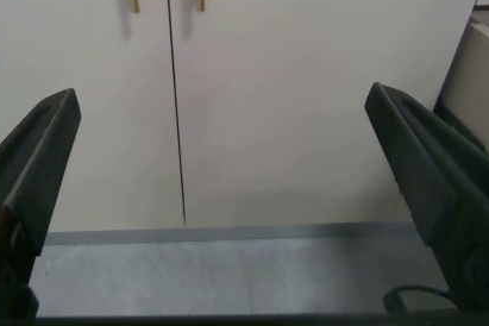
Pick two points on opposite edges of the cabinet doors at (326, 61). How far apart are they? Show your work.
Real span ≈ 40.1 cm
Opposite edges: (175, 61), (450, 61)
Span in the image = 450 - 175 = 275 px
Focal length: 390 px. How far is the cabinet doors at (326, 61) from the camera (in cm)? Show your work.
Distance from the camera = focal length · real span / span in the image = 390 · 40.1 / 275 = 56.9 cm
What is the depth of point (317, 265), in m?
0.807
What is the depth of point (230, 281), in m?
0.788
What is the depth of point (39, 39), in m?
0.527
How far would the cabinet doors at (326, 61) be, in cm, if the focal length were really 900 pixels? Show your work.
Distance from the camera = focal length · real span / span in the image = 900 · 40.1 / 275 = 131.2 cm
